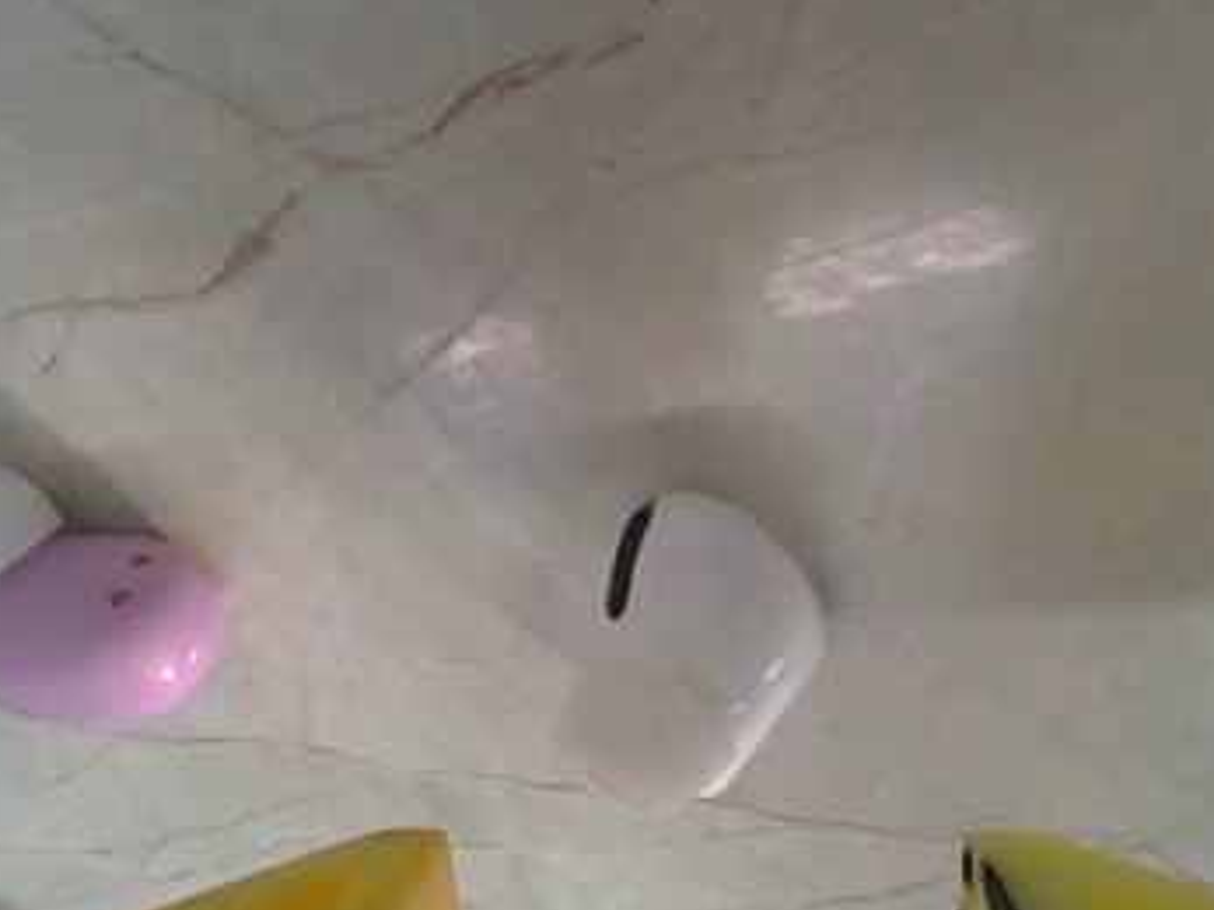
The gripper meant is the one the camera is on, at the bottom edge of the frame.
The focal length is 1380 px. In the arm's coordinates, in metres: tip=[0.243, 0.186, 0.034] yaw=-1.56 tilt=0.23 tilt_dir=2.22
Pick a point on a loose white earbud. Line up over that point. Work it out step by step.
Loose white earbud: at (694, 642)
Spot straight below the gripper: (738, 742)
Gap right in the picture: about -0.004 m
Gap up in the picture: about 0.008 m
Picture right, in the arm's axes = (cos(yaw), sin(yaw)) = (cos(-1.56), sin(-1.56)) = (0.011, -1.000)
Picture up, in the arm's axes = (-sin(yaw), cos(yaw)) = (1.000, 0.011)
Move = gap right * picture right + gap up * picture up = -0.004 * (0.011, -1.000) + 0.008 * (1.000, 0.011) = (0.008, 0.004) m
Target = tip + move = (0.243, 0.186) + (0.008, 0.004) = (0.251, 0.190) m
Length of the move = sqrt(0.008^2 + 0.004^2) = 0.009 m
Lined up before moving (within 0.02 m)? 0.009 < 0.02, so yes
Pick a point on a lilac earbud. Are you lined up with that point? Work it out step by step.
Lilac earbud: at (82, 621)
Spot straight below the gripper: (738, 742)
Gap right in the picture: about -0.052 m
Gap up in the picture: about 0.006 m
Picture right, in the arm's axes = (cos(yaw), sin(yaw)) = (cos(-1.56), sin(-1.56)) = (0.011, -1.000)
Picture up, in the arm's axes = (-sin(yaw), cos(yaw)) = (1.000, 0.011)
Move = gap right * picture right + gap up * picture up = -0.052 * (0.011, -1.000) + 0.006 * (1.000, 0.011) = (0.005, 0.052) m
Target = tip + move = (0.243, 0.186) + (0.005, 0.052) = (0.248, 0.238) m
Length of the move = sqrt(0.005^2 + 0.052^2) = 0.052 m
Lined up (within 0.02 m)? 0.052 >= 0.02, so no
